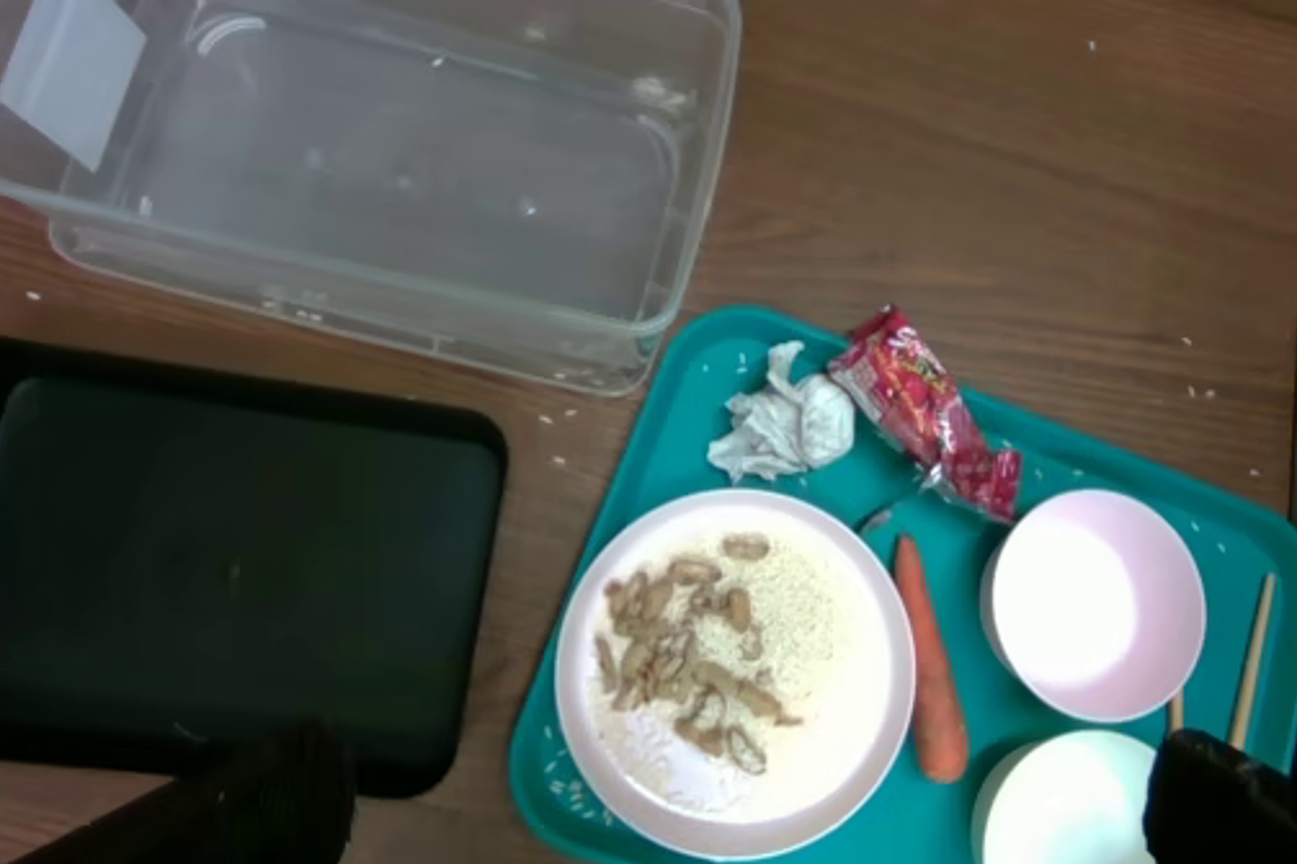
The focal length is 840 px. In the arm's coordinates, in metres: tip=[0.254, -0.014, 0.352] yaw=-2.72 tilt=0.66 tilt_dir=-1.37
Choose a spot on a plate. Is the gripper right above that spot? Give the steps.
Plate: at (849, 736)
Spot straight below the gripper: (638, 652)
Offset right in the picture ≈ 0.113 m
Offset up in the picture ≈ -0.043 m
Picture right, in the arm's axes = (cos(yaw), sin(yaw)) = (cos(-2.72), sin(-2.72)) = (-0.912, -0.409)
Picture up, in the arm's axes = (-sin(yaw), cos(yaw)) = (0.409, -0.912)
Move = offset right · picture right + offset up · picture up = 0.113 · (-0.912, -0.409) + (-0.043) · (0.409, -0.912) = (-0.121, -0.007) m
Goal = tip + move = (0.254, -0.014) + (-0.121, -0.007) = (0.133, -0.021) m
Length of the move = √((-0.121)² + (-0.007)²) = 0.121 m
Lined up (within 0.02 m)? 0.121 ≥ 0.02, so no
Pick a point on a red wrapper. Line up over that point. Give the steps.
Red wrapper: at (890, 375)
Spot straight below the gripper: (638, 652)
Offset right in the picture ≈ 0.131 m
Offset up in the picture ≈ 0.150 m
Picture right, in the arm's axes = (cos(yaw), sin(yaw)) = (cos(-2.72), sin(-2.72)) = (-0.912, -0.409)
Picture up, in the arm's axes = (-sin(yaw), cos(yaw)) = (0.409, -0.912)
Move = offset right · picture right + offset up · picture up = 0.131 · (-0.912, -0.409) + 0.150 · (0.409, -0.912) = (-0.058, -0.190) m
Goal = tip + move = (0.254, -0.014) + (-0.058, -0.190) = (0.196, -0.204) m
Length of the move = √((-0.058)² + (-0.190)²) = 0.199 m
Lined up to begin with (within 0.02 m)? 0.199 ≥ 0.02, so no
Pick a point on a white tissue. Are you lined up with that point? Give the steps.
White tissue: at (792, 421)
Spot straight below the gripper: (638, 652)
Offset right in the picture ≈ 0.076 m
Offset up in the picture ≈ 0.121 m
Picture right, in the arm's axes = (cos(yaw), sin(yaw)) = (cos(-2.72), sin(-2.72)) = (-0.912, -0.409)
Picture up, in the arm's axes = (-sin(yaw), cos(yaw)) = (0.409, -0.912)
Move = offset right · picture right + offset up · picture up = 0.076 · (-0.912, -0.409) + 0.121 · (0.409, -0.912) = (-0.020, -0.141) m
Goal = tip + move = (0.254, -0.014) + (-0.020, -0.141) = (0.234, -0.155) m
Length of the move = √((-0.020)² + (-0.141)²) = 0.142 m
Lined up (within 0.02 m)? 0.142 ≥ 0.02, so no
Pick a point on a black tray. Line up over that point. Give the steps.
Black tray: at (210, 532)
Spot straight below the gripper: (638, 652)
Offset right in the picture ≈ -0.217 m
Offset up in the picture ≈ 0.057 m
Picture right, in the arm's axes = (cos(yaw), sin(yaw)) = (cos(-2.72), sin(-2.72)) = (-0.912, -0.409)
Picture up, in the arm's axes = (-sin(yaw), cos(yaw)) = (0.409, -0.912)
Move = offset right · picture right + offset up · picture up = -0.217 · (-0.912, -0.409) + 0.057 · (0.409, -0.912) = (0.221, 0.037) m
Goal = tip + move = (0.254, -0.014) + (0.221, 0.037) = (0.475, 0.023) m
Length of the move = √(0.221² + 0.037²) = 0.224 m
Lined up to begin with (within 0.02 m)? 0.224 ≥ 0.02, so no
